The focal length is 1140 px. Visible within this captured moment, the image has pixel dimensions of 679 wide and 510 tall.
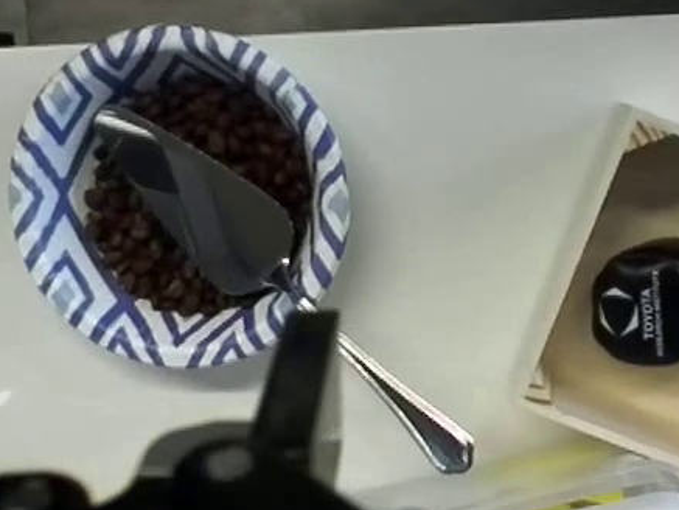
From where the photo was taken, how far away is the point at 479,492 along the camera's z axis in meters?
0.46

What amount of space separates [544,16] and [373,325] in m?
0.92

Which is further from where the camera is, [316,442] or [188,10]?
[188,10]

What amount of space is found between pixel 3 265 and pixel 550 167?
0.27 m

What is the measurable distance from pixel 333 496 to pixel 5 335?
0.48 meters

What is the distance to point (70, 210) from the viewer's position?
53.5 cm

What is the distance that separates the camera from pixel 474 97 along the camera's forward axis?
1.682 feet

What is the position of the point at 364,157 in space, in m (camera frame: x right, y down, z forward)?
(0.012, -0.045, 0.526)

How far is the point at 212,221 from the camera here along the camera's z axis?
51.4cm

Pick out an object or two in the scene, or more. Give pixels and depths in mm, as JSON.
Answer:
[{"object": "patterned bowl", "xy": [48, 206], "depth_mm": 524}]

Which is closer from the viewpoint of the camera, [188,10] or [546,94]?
[546,94]

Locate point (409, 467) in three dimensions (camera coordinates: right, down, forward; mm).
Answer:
(34, 101, 546)

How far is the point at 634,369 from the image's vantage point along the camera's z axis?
519 millimetres

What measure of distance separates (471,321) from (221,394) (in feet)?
0.41

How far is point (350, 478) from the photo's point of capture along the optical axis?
551mm

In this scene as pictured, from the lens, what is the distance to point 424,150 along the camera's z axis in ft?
1.71

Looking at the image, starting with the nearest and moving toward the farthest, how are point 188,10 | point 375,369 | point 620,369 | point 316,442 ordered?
point 316,442
point 375,369
point 620,369
point 188,10

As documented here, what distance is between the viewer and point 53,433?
57.2 cm
